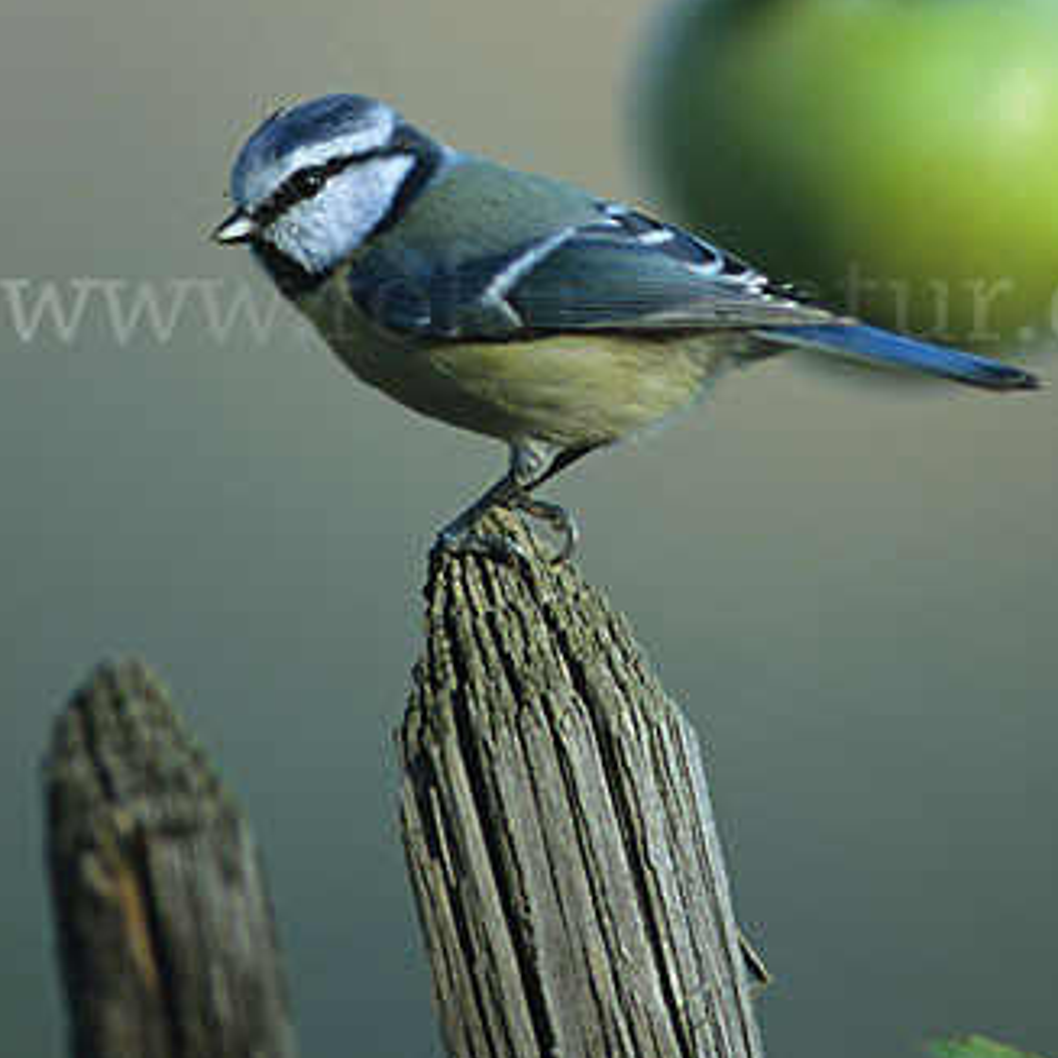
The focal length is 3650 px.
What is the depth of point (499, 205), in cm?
43.7
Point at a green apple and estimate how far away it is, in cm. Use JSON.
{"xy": [917, 127], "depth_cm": 57.0}
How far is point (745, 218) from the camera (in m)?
0.580
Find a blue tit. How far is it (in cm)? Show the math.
Position in the image: (519, 296)
Edges: (234, 205), (1030, 386)
Apparent size = sqrt((1030 - 234)^2 + (386 - 205)^2) = 816 px
Physical size ≈ 9.6 cm
Distance from the camera = focal length * physical size / apparent size = 3650 * 9.6 / 816 = 42.9 cm
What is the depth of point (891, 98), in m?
0.574
